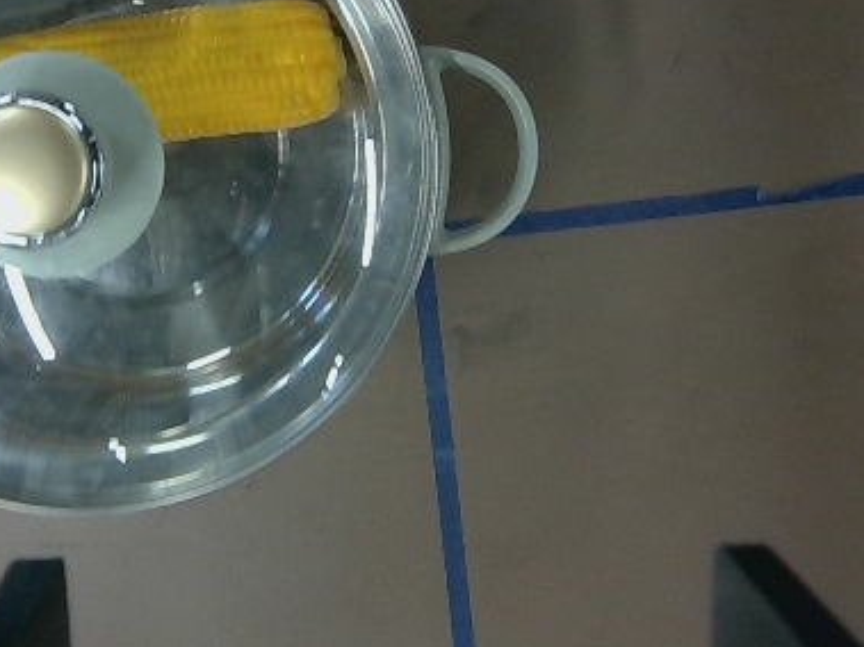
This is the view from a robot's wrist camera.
Tell me the end-effector-frame translation to the lid at [78, 124]. Give it in millimeters. Format: JSON Use signs: + is right and up and forward.
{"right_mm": -75, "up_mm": 62, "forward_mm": 141}
The corn at [256, 67]: how far above or below the gripper axis, as the wrist camera sees it (millimeters)? Format: JSON Count up as positive.
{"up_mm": 79}
Does the corn at [256, 67] appear on the left or right relative to the tool tip? Format: JSON
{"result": "left"}
Estimate the distance from the camera to the corn at [256, 67]. Give it in millimeters. Format: JSON
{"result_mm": 384}
